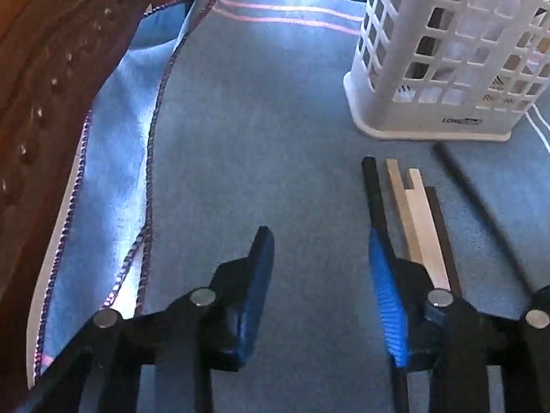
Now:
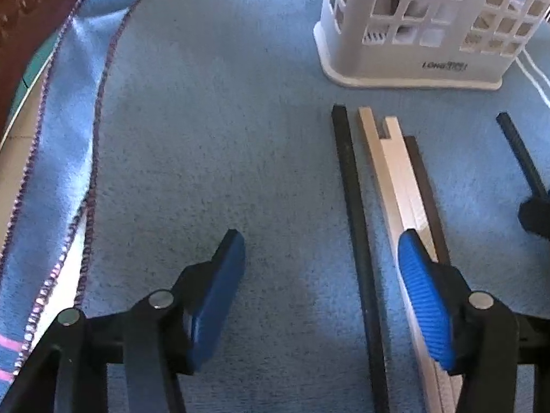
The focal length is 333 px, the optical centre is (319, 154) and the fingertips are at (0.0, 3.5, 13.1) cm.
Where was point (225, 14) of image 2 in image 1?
[263, 59]
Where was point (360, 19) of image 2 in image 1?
[393, 81]
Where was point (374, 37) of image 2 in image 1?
[404, 96]
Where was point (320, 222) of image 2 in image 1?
[353, 265]
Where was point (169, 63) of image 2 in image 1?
[214, 106]
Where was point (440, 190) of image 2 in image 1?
[455, 235]
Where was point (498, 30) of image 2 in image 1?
[512, 91]
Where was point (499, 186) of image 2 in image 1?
[506, 231]
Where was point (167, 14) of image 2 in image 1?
[209, 55]
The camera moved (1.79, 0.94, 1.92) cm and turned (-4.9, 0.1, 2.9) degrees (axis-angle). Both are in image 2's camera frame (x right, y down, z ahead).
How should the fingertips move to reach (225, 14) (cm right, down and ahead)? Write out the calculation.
Match in image 1: (263, 59)
Lens distortion: too large to triangulate
Depth by eye ≈ 19.5 cm
Right of the camera ≈ -6.0 cm
Down from the camera ≈ -9.0 cm
From the fingertips = (right, down, depth) − fingertips = (-6.0, -9.0, 19.5) − (0.0, 3.5, 13.1) = (-6.0, -12.5, 6.4) cm
If I closed now, would that point be between the fingertips? no
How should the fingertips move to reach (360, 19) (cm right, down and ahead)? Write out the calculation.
Match in image 1: (393, 81)
Lens distortion: small
With the camera's turn undone = (393, 81) rotated by (4.9, -0.1, -2.9) degrees = (390, 47)
Shift in x = 390 − 360 = 30 px
Pixels from centre = 390 − 319 = 71 px
Depth = (focal length × move right − pixels from centre × move ahead) ÷ shift = (333 × 1.79 − 71 × 1.92) ÷ 30 = (596.07 − 136.32) ÷ 30 = 459.75 ÷ 30 = 15.3 cm
Right of the camera ≈ 2.0 cm
Down from the camera ≈ -6.6 cm
From the fingertips = (right, down, depth) − fingertips = (2.0, -6.6, 15.3) − (0.0, 3.5, 13.1) = (2.0, -10.1, 2.2) cm
If I closed now, would that point be between the fingertips? no
